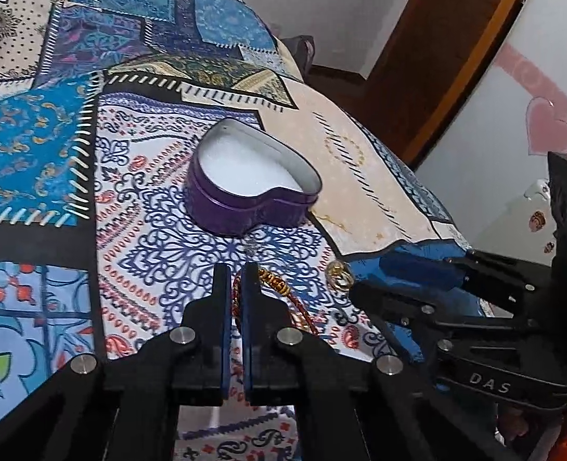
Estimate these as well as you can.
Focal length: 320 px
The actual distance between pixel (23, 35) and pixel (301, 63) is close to 1396 millimetres.
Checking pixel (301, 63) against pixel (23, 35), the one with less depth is pixel (23, 35).
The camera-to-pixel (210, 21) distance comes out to 614 millimetres.
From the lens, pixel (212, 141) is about 226 millimetres away.
